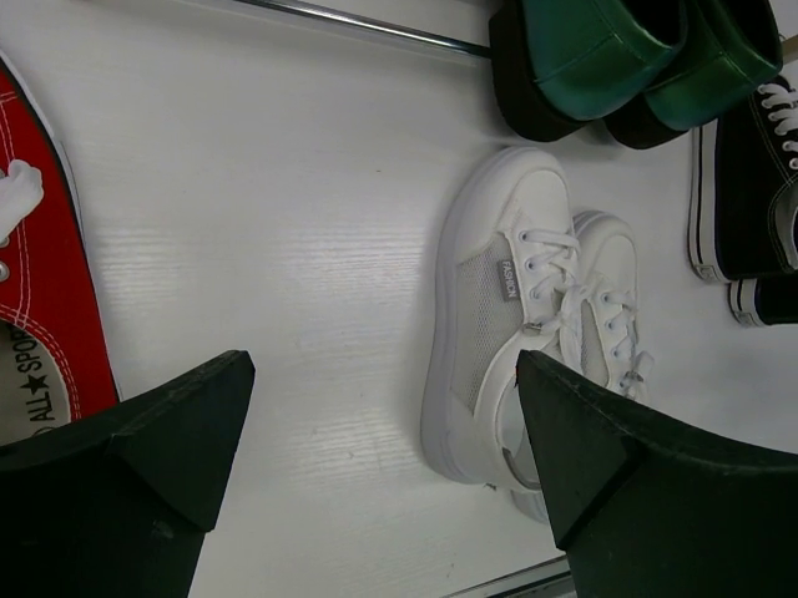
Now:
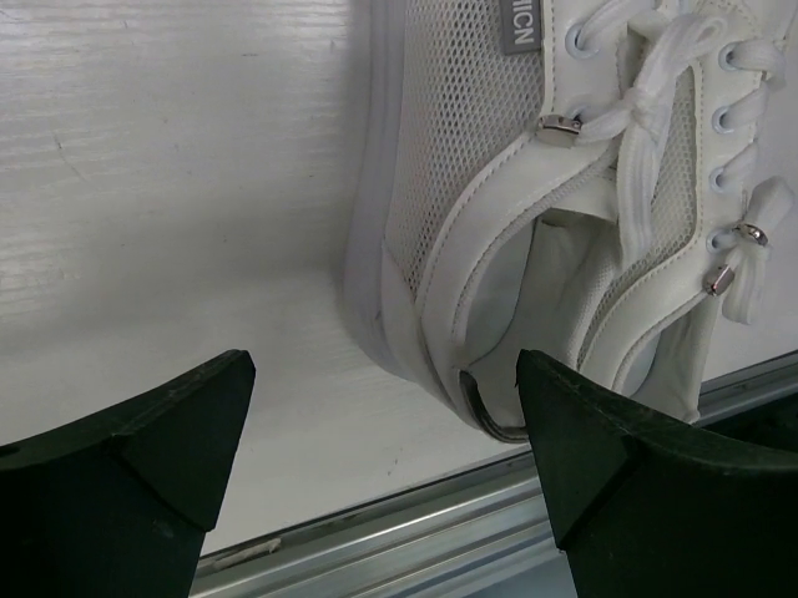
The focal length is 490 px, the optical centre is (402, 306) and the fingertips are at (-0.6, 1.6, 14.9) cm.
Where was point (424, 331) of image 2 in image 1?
[479, 431]
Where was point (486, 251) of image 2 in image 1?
[507, 384]
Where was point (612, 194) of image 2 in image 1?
[561, 358]
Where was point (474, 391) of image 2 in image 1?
[510, 464]
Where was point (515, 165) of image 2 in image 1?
[515, 345]
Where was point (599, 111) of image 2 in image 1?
[548, 320]
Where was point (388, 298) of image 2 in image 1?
[455, 420]
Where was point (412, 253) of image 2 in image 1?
[469, 392]
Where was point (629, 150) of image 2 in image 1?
[563, 336]
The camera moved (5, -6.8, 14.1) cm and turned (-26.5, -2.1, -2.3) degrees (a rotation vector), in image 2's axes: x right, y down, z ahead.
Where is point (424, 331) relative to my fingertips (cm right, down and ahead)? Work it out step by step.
In image 1: (479, 431)
Lens distortion: small
Without the rotation = (479, 431) rotated by (26.5, 2.1, 2.3) degrees = (496, 204)
Parallax in y = 204 - 331 = -127 px
Pixels from centre = 204 - 306 = -102 px
Depth = (focal length * move down - pixels from centre * move ahead) / parallax = (490 * (-6.8) - (-102) * 14.1) / (-127) = (-3332 - (-1438.2)) / (-127) = -1893.8 / (-127) = 14.9 cm
Right of the camera = (x - centre x) * depth / focal length = (424 - 402) * 14.9 / 490 = 0.7 cm
Down from the camera = (y - centre y) * depth / focal length = (331 - 306) * 14.9 / 490 = 0.8 cm
From the fingertips = (right, down, depth) - fingertips = (0.7, 0.8, 14.9) - (-0.6, 1.6, 14.9) = (1.3, -0.8, 0.0) cm
Between the fingers? maybe
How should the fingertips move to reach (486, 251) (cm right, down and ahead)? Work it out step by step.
In image 1: (507, 384)
Lens distortion: small
Without the rotation = (507, 384) rotated by (26.5, 2.1, 2.3) degrees = (531, 156)
Parallax in y = 156 - 251 = -95 px
Pixels from centre = 156 - 306 = -150 px
Depth = (focal length * move down - pixels from centre * move ahead) / parallax = (490 * (-6.8) - (-150) * 14.1) / (-95) = (-3332 - (-2115)) / (-95) = -1217 / (-95) = 12.8 cm
Right of the camera = (x - centre x) * depth / focal length = (486 - 402) * 12.8 / 490 = 2.2 cm
Down from the camera = (y - centre y) * depth / focal length = (251 - 306) * 12.8 / 490 = -1.4 cm
From the fingertips = (right, down, depth) - fingertips = (2.2, -1.4, 12.8) - (-0.6, 1.6, 14.9) = (2.8, -3.0, -2.1) cm
Between the fingers? no
